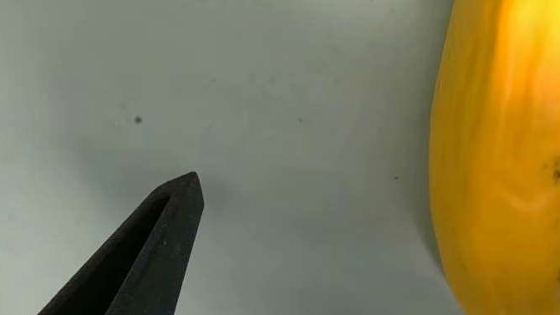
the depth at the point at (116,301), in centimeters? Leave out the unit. 8
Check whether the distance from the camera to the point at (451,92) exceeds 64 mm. yes
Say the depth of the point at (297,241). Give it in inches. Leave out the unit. 6
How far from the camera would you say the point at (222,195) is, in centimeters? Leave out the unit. 15
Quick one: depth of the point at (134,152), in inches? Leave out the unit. 6
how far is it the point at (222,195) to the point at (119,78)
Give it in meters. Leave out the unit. 0.04
